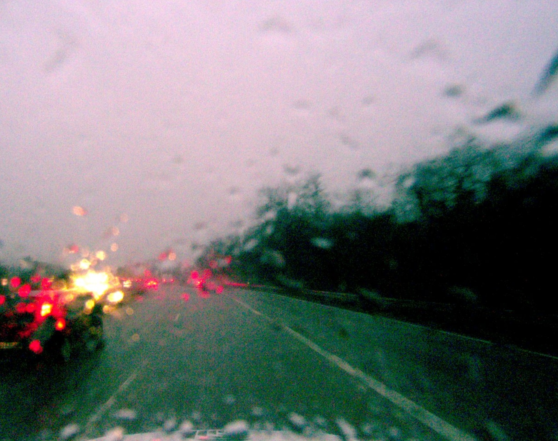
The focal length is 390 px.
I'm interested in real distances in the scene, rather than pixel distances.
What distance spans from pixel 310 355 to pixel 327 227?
2916 cm

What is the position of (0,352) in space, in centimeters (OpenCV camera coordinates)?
(-402, 184, 493)

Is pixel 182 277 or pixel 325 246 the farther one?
pixel 182 277

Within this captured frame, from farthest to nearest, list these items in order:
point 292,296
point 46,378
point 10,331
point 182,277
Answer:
1. point 182,277
2. point 292,296
3. point 46,378
4. point 10,331

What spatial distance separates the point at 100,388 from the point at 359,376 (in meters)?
3.97

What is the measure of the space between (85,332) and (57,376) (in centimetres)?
228

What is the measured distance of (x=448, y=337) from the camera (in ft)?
36.3

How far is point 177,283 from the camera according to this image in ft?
232

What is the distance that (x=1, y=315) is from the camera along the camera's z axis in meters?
5.31

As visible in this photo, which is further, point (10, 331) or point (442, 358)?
point (442, 358)

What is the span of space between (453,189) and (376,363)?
48615 millimetres

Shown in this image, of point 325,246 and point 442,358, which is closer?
point 442,358

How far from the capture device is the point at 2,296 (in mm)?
5190

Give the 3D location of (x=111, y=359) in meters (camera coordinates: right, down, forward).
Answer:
(-3.32, 2.69, 7.13)

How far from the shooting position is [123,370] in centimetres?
623

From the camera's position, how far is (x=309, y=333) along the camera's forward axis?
1075 centimetres

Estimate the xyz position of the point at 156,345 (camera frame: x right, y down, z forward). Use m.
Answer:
(-2.93, 2.92, 8.83)

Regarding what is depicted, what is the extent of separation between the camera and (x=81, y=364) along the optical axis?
6.71 meters

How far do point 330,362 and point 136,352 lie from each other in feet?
13.6

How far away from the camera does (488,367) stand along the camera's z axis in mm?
7211

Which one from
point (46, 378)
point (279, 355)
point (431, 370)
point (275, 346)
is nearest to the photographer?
point (46, 378)

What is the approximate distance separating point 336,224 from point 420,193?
18.9 m

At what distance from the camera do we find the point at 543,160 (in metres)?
15.8
